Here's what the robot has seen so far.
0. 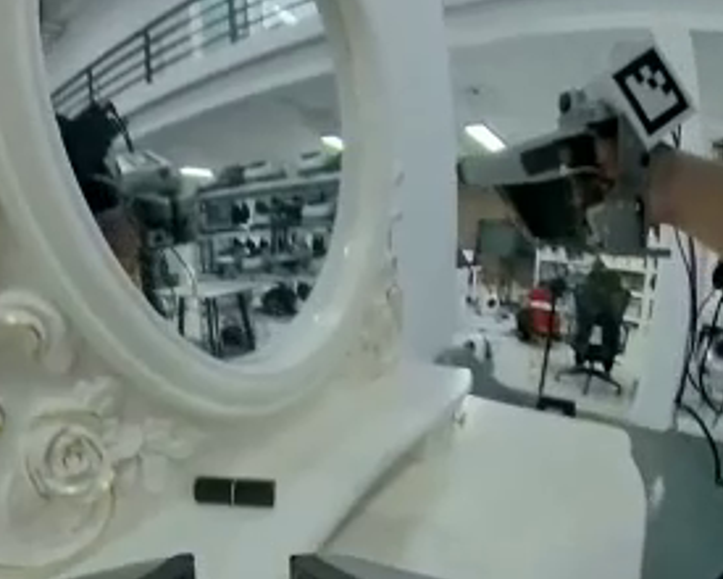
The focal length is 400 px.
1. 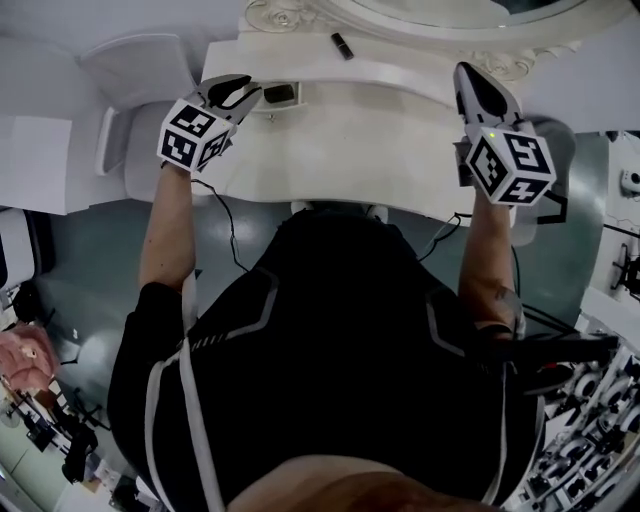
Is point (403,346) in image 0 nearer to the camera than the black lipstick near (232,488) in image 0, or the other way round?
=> The nearer one is the black lipstick near (232,488) in image 0.
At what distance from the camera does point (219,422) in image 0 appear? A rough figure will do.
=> 326 mm from the camera.
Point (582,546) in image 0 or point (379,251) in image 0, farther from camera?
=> Farther: point (379,251) in image 0
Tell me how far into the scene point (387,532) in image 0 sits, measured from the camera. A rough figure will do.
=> 417 mm.
